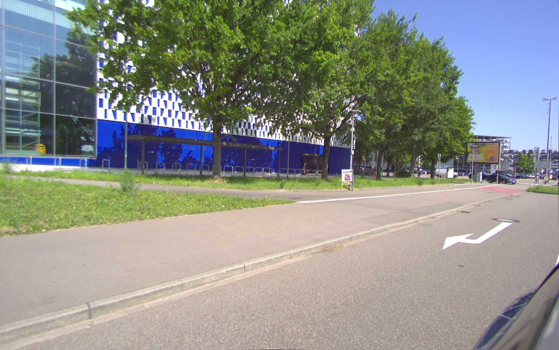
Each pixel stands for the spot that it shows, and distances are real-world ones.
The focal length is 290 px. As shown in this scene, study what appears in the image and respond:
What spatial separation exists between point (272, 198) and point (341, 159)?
4205 centimetres

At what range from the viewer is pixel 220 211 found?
7.98m

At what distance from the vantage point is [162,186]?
39.5 feet

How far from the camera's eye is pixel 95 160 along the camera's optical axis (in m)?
22.8

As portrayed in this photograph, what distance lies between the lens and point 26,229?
16.8 ft

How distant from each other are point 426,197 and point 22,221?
53.6 ft

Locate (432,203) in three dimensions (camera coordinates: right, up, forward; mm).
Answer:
(6872, -1342, 12676)

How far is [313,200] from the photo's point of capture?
37.2 ft

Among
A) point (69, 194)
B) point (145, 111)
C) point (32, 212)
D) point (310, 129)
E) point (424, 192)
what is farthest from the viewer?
point (310, 129)

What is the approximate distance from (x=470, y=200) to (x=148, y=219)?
15.5 meters

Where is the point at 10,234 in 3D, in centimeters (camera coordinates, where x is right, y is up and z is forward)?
(-454, -103, 495)

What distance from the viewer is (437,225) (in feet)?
27.8

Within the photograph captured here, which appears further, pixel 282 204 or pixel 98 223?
pixel 282 204

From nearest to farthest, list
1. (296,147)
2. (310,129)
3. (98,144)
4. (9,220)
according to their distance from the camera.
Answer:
1. (9,220)
2. (98,144)
3. (310,129)
4. (296,147)

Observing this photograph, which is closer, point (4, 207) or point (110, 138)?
point (4, 207)

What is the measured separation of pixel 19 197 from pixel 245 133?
27.2 meters

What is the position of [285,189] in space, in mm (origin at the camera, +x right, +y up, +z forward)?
(484, -853, 14175)

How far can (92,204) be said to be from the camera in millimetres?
7175

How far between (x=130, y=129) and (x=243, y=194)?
1766 centimetres

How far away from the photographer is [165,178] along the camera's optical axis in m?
16.3

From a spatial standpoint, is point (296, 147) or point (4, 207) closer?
point (4, 207)

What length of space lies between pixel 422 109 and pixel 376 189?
14.7 metres

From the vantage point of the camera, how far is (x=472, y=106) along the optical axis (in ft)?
158
